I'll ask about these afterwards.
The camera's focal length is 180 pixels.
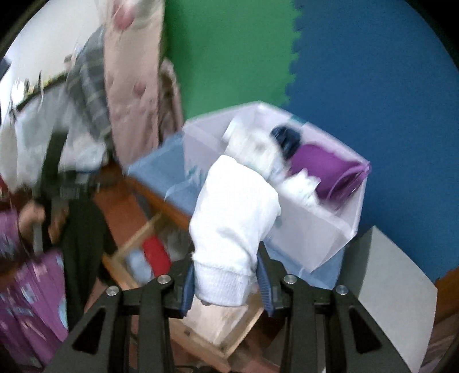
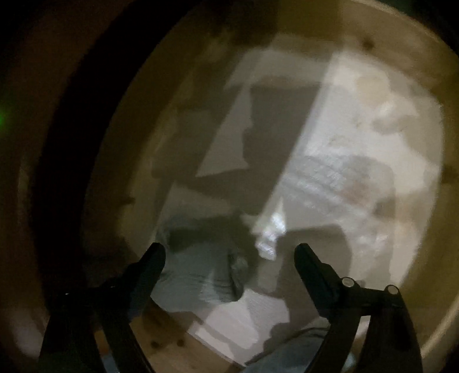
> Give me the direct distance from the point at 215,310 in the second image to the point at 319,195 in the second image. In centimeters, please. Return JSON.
{"result_cm": 13.3}
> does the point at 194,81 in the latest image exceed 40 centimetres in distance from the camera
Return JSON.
{"result": false}
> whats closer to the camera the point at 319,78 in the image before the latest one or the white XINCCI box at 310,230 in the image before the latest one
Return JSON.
{"result": "white XINCCI box at 310,230 in the image before the latest one"}
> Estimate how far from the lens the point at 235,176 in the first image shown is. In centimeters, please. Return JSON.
{"result_cm": 10.3}
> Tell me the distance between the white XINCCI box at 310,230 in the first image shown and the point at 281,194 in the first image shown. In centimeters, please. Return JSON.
{"result_cm": 6.1}
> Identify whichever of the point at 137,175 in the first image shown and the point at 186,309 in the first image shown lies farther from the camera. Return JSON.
{"result": "point at 137,175 in the first image shown"}
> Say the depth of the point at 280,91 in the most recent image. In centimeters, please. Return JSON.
{"result_cm": 13.9}
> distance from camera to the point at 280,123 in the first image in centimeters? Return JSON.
{"result_cm": 38.2}
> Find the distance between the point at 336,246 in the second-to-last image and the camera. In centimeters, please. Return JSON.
{"result_cm": 18.4}
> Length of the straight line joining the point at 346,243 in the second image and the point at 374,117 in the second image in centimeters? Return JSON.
{"result_cm": 10.2}
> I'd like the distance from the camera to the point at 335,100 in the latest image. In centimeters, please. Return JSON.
{"result_cm": 11.7}
